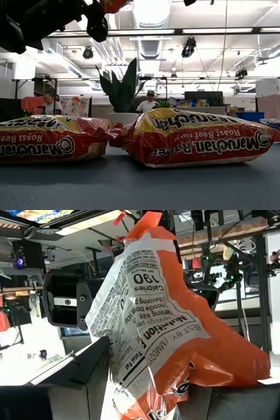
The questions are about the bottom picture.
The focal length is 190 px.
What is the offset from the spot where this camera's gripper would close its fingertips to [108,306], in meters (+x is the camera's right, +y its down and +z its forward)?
(-0.019, -0.023, 0.001)

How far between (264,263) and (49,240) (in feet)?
10.298

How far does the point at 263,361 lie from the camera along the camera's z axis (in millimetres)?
70

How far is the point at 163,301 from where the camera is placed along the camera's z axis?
0.089 meters

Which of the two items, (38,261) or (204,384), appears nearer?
(204,384)

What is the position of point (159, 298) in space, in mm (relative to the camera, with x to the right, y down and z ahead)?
(9, -8, 90)

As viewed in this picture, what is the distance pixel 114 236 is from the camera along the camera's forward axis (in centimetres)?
372.1

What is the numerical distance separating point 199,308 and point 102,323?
57 mm

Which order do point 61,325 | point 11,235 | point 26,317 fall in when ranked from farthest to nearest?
point 26,317 > point 11,235 > point 61,325

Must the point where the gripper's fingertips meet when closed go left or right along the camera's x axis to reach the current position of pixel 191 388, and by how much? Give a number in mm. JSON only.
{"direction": "right", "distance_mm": 20}

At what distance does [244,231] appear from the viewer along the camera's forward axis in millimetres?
1323

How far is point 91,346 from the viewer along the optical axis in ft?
0.291

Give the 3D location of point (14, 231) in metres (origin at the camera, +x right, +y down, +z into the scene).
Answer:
(-1.808, -1.198, 2.540)

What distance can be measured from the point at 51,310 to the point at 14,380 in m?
4.634

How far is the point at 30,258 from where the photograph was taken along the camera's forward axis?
2.985 meters

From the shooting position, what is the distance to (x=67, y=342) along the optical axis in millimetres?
4964

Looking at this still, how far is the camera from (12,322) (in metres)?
3.721

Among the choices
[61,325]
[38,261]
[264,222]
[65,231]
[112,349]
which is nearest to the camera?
[112,349]

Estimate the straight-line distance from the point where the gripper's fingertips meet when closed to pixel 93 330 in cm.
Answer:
3.2

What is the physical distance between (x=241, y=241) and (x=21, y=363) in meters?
4.509

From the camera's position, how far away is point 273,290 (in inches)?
121.10

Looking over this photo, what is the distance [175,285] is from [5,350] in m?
4.669

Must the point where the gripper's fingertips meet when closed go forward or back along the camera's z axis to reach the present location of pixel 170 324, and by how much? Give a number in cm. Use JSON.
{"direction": "back", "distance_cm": 2.7}

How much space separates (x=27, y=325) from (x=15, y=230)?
89.51 inches

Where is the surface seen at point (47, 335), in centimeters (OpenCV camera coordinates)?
(-234.1, 50.5, 456.7)

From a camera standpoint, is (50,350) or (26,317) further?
(50,350)

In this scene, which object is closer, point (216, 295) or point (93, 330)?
point (93, 330)
